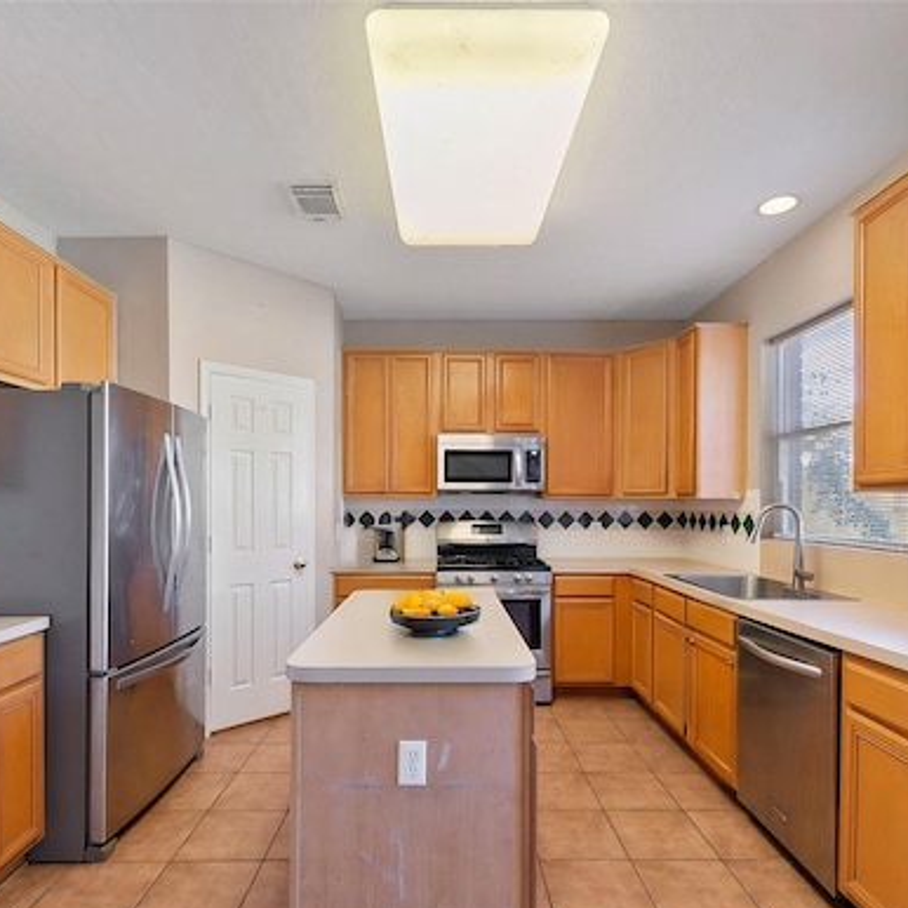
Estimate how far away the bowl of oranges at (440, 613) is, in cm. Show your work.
Opposite edges: (389, 614), (479, 614)
Physical size ~ 27.4 cm
Size in pixels = 479 - 389 = 90 px
Focal length ~ 630 px
Depth = focal length * physical size / size in pixels = 630 * 27.4 / 90 = 191.8 cm
